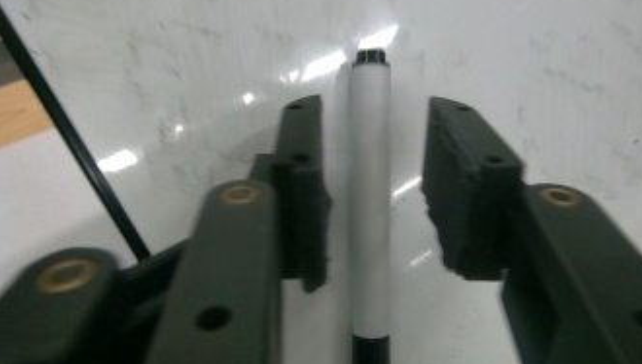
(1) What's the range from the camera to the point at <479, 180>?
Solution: About 3.1 inches.
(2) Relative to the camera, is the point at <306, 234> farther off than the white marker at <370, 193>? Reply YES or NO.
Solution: NO.
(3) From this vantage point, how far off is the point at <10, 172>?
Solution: About 10.1 inches.
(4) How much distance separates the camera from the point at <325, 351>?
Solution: About 4.5 inches.
